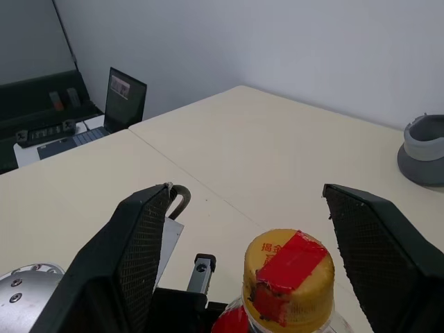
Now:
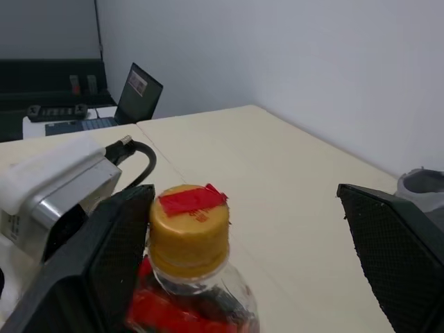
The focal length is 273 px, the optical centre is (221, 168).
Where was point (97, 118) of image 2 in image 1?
[87, 130]
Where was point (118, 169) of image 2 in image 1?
moved
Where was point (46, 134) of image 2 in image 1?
[41, 157]
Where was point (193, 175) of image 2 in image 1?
[198, 168]
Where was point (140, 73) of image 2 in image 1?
[121, 77]
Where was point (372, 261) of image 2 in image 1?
on the gripper
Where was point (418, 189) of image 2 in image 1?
[426, 136]
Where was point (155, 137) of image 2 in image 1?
[150, 138]
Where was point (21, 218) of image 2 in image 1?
moved
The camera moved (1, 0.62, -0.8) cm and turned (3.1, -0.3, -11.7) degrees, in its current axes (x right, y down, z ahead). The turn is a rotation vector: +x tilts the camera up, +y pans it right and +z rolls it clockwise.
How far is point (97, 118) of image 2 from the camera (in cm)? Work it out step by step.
Same point in image 1: (87, 130)
Lens distortion: small
Corrected for the turn = (87, 130) rotated by (-3.1, 0.3, 11.7) degrees = (99, 119)
Disparity in x = 99 - 97 = 2 px, too small to triangulate
Estimated depth ≈ 98.1 cm
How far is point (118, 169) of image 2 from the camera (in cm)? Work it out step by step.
Same point in image 1: it moved, so can't triangulate
Estimated depth ≈ 13.6 cm
